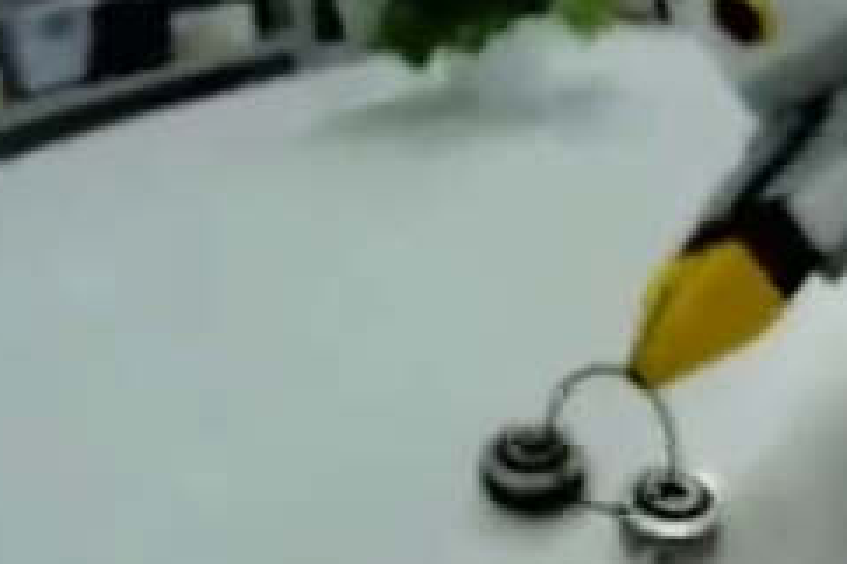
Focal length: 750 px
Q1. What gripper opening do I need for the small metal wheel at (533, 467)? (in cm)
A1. approx. 4.2cm

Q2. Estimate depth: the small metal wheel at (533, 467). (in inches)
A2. approx. 11.4in

